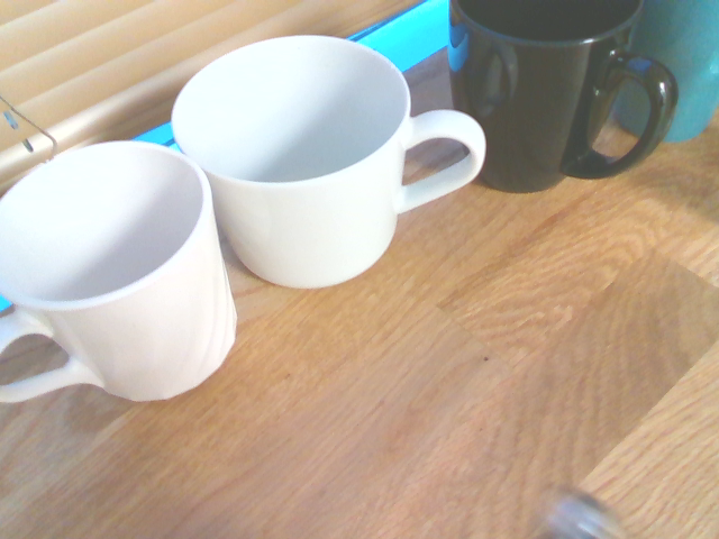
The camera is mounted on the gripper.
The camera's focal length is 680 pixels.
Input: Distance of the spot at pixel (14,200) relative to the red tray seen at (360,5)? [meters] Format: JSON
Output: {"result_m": null}
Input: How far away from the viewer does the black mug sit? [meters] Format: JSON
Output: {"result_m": 0.296}
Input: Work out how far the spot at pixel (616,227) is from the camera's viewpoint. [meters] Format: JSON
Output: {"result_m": 0.341}
